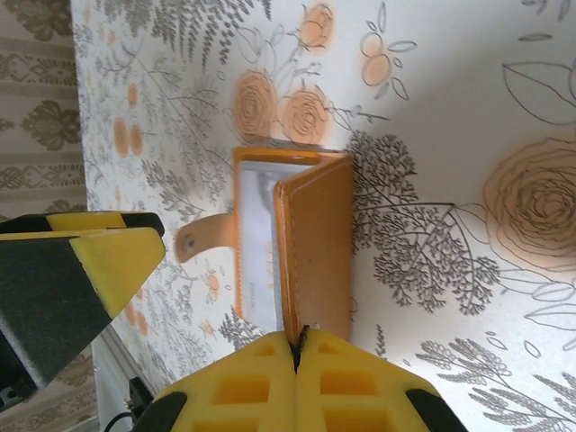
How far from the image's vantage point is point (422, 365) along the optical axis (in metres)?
0.142

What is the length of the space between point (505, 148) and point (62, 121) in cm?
54.8

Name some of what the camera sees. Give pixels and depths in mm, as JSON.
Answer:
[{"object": "card", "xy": [254, 244], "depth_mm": 190}]

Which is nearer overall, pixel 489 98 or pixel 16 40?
pixel 489 98

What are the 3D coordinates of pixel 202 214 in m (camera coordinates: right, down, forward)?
(-0.063, -0.001, 0.253)

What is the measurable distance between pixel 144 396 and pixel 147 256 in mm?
345

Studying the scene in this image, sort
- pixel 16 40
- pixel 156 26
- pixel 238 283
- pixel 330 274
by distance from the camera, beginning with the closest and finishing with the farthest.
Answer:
pixel 330 274 → pixel 238 283 → pixel 156 26 → pixel 16 40

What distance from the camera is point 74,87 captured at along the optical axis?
48.0 cm

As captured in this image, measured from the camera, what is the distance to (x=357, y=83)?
144 mm

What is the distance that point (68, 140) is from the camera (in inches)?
19.50

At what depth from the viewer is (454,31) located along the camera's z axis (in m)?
0.114

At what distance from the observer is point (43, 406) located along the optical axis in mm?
592

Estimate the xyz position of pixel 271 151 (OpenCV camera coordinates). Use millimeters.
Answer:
(-10, -34, 186)

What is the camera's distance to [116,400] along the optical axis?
1.723ft

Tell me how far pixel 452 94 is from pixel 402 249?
0.060 m

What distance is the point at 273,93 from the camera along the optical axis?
0.181 metres

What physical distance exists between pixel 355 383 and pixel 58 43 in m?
0.559

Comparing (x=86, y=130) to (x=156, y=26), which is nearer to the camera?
(x=156, y=26)
